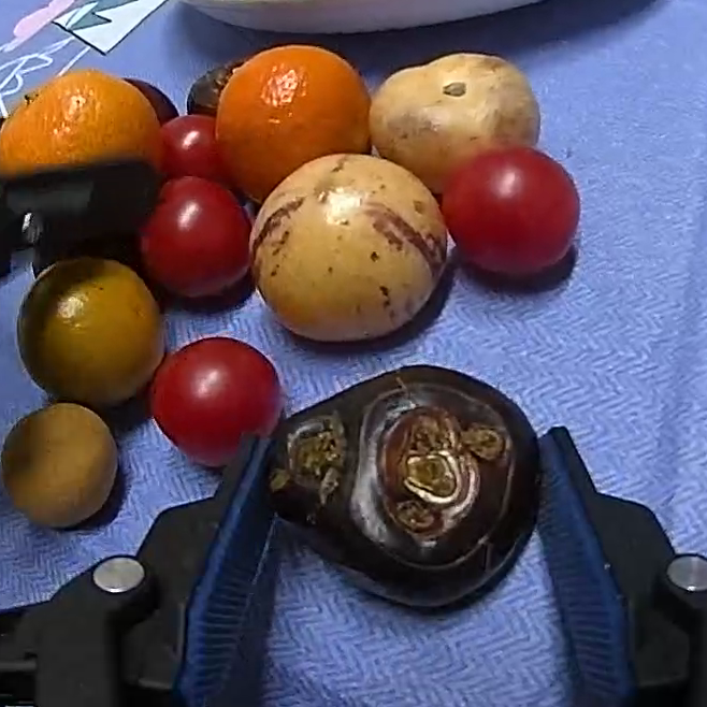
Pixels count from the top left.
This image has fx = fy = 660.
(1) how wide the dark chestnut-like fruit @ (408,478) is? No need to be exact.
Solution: It measures about 0.04m.
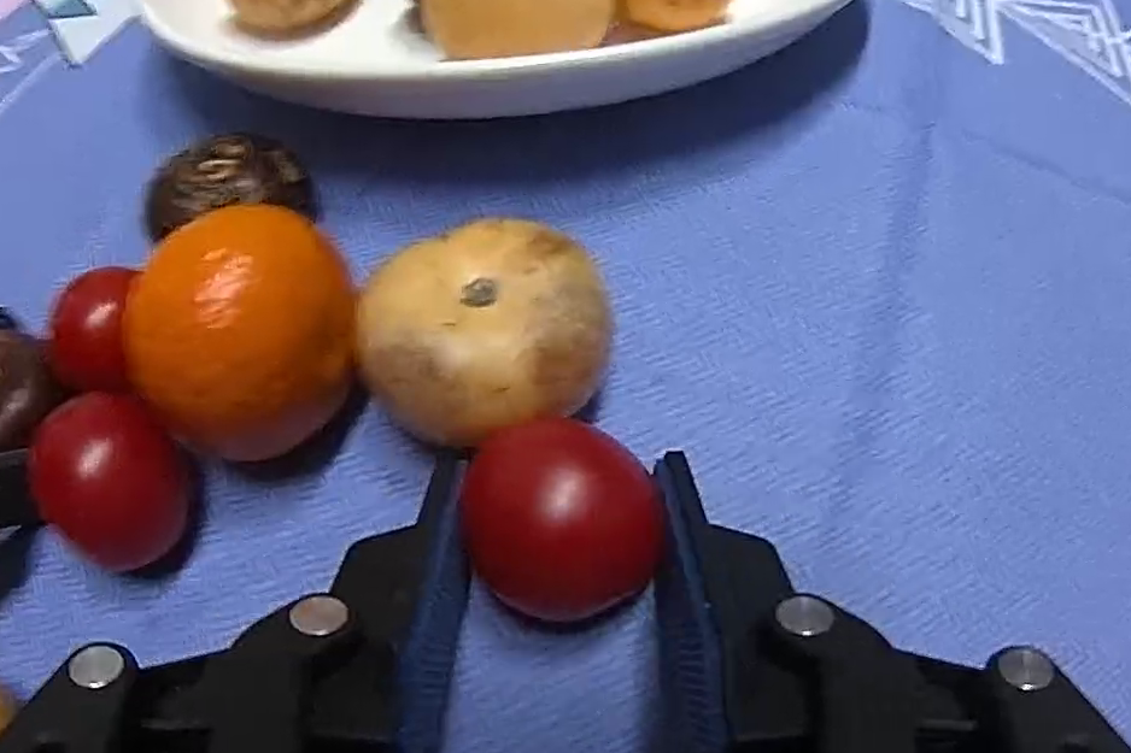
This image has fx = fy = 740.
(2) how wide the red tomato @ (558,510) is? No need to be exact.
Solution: It measures about 0.03m.
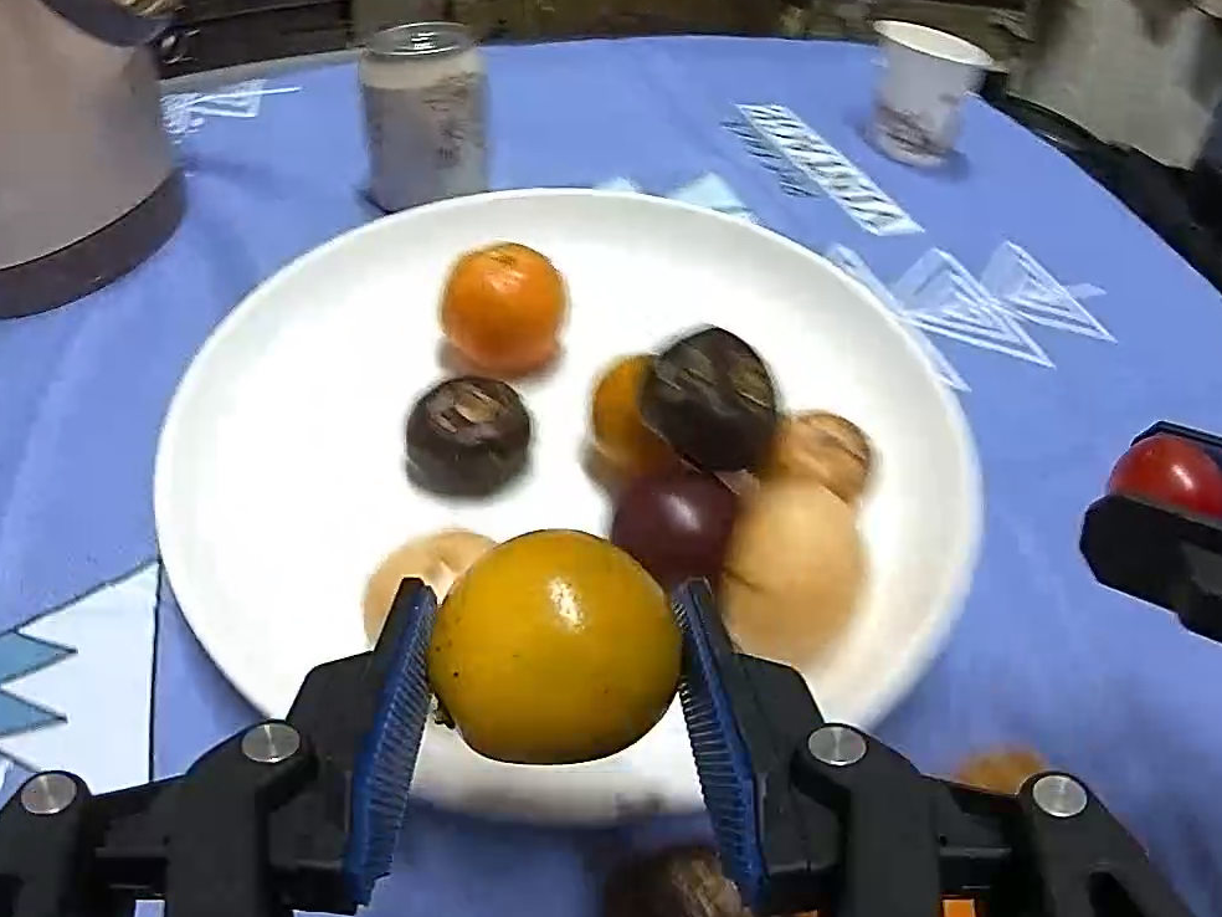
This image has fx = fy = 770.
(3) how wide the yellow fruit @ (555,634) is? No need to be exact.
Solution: It measures about 0.04m.
